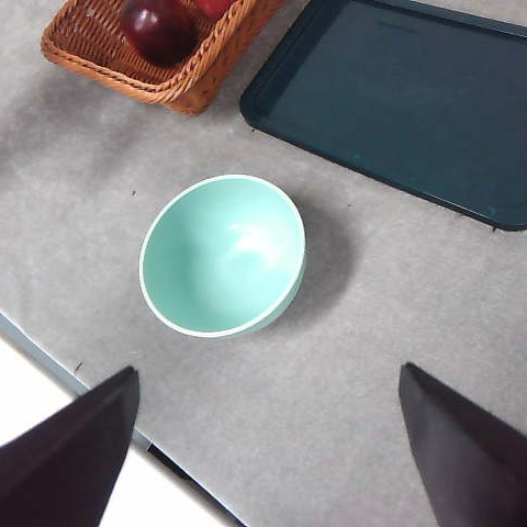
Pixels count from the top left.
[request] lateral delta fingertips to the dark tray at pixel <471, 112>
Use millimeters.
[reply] About 154 millimeters to the right, I think.
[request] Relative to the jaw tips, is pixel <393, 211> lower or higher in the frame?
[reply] In the frame, pixel <393, 211> appears higher than the jaw tips.
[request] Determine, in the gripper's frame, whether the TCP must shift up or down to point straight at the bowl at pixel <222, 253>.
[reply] To aim directly at the bowl at pixel <222, 253>, the end effector must shift, in its own frame, down.
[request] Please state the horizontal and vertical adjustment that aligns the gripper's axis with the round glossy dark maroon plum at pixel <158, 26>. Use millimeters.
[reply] Move 100 millimeters to the left and 108 millimeters up.
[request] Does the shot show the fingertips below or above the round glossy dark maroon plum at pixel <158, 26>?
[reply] The fingertips appear below the round glossy dark maroon plum at pixel <158, 26> in the shot.
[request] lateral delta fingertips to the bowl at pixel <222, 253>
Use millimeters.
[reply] About 37 millimeters to the left, I think.
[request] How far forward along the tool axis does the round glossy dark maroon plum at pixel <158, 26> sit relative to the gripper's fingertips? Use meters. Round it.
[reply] About 0.40 meters, forward only.
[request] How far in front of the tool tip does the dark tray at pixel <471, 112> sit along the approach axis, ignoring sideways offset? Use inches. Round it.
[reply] Approx. 11 inches.
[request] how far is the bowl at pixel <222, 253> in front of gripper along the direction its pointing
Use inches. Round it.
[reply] Around 10 inches forward.
